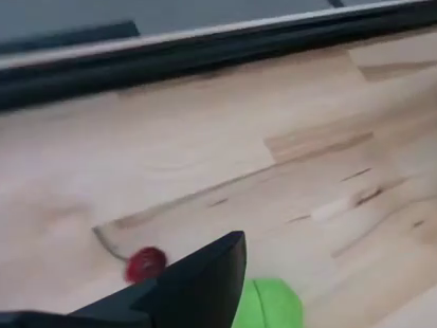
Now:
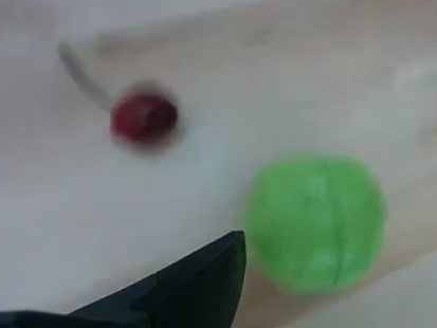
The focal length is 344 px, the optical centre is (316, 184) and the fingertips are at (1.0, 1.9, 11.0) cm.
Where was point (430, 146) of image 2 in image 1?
[338, 261]
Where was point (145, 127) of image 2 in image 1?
[146, 269]
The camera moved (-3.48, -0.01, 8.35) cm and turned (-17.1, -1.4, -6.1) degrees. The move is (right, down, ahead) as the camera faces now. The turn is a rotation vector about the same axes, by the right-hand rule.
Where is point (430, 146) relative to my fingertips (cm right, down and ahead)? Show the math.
In image 1: (338, 261)
Lens distortion: small
With the camera's turn undone = (338, 261) rotated by (17.1, 1.4, 6.1) degrees = (343, 160)
Parallax in x = 343 - 430 = -87 px
Pixels from centre = 343 - 316 = 27 px
Depth = (focal length · move right - pixels from centre · move ahead) / parallax = (344 · (-3.48) - 27 · 8.35) / (-87) = (-1197.12 - 225.45) / (-87) = -1422.57 / (-87) = 16.4 cm
Right of the camera = (x - centre x) · depth / focal length = (430 - 316) · 16.4 / 344 = 5.4 cm
Down from the camera = (y - centre y) · depth / focal length = (146 - 184) · 16.4 / 344 = -1.8 cm
Offset = (right, down, depth) - fingertips = (5.4, -1.8, 16.4) - (1.0, 1.9, 11.0) = (4.4, -3.7, 5.4) cm
Would the fingertips close on that exact spot? no
